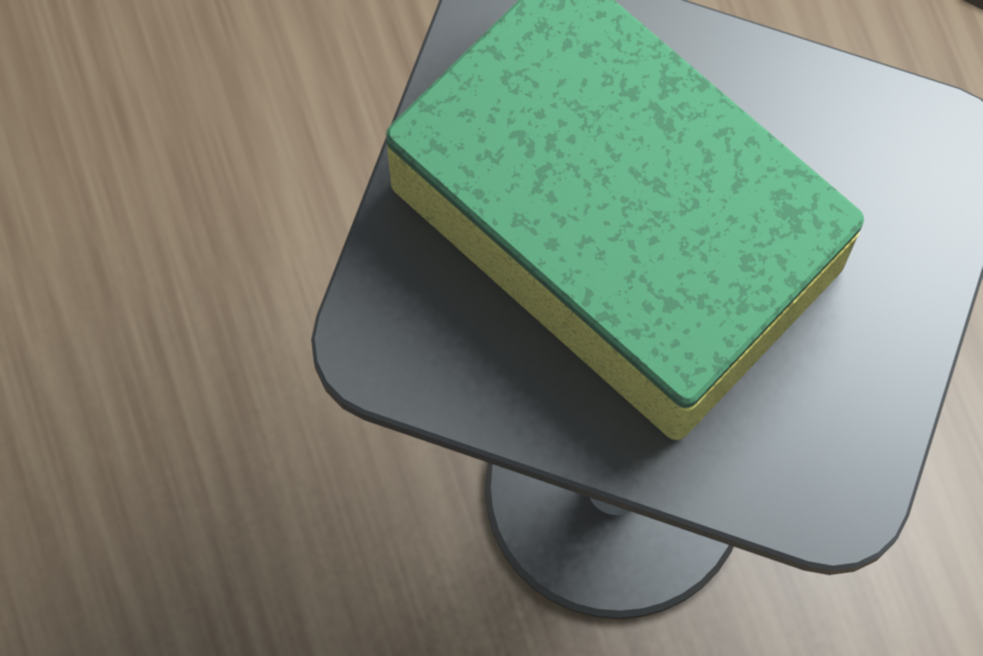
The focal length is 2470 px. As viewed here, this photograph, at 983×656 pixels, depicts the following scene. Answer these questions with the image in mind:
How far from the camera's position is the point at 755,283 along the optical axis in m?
0.574

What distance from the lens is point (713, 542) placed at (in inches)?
33.70

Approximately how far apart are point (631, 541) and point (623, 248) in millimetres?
295

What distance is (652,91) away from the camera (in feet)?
1.928

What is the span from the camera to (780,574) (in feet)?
2.824

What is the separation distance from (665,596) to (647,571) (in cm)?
1.1

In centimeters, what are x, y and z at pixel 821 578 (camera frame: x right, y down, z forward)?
(11.5, 8.7, 86.0)

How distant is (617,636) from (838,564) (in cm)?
27.1

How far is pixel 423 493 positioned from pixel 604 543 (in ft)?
0.218

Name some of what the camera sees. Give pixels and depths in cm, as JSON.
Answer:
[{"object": "sponge", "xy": [622, 202], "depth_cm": 57.9}]

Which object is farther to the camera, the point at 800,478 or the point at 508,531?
the point at 508,531

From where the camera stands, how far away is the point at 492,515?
0.859m

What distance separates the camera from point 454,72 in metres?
0.589

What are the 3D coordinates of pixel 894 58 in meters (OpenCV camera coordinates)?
(0.150, -0.100, 0.918)

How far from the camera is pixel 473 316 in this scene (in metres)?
0.609

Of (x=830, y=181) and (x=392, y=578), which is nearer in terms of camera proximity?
(x=830, y=181)

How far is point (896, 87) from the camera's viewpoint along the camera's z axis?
627 mm

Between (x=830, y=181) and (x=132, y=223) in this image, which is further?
(x=132, y=223)
